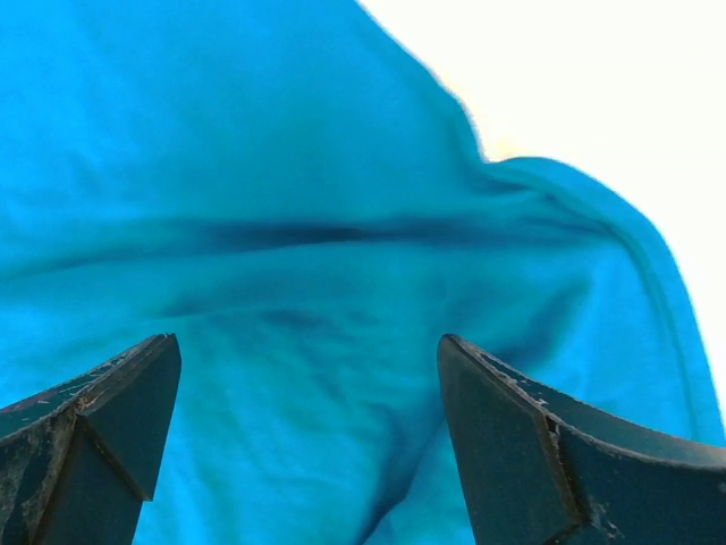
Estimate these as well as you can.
| estimated depth of the surface at x=484, y=232 (inches) | 6.0 |
| the surface at x=660, y=283 z-depth (inches) | 6.0 |
| depth reading for the surface at x=458, y=226 (inches) | 6.0 |
| real distance the surface at x=484, y=232 to the surface at x=406, y=468 (inches) | 3.2 |
| camera depth of the surface at x=276, y=430 (inches) | 6.6 |
| real distance the surface at x=376, y=216 to the surface at x=458, y=226 (inches) | 1.0 |
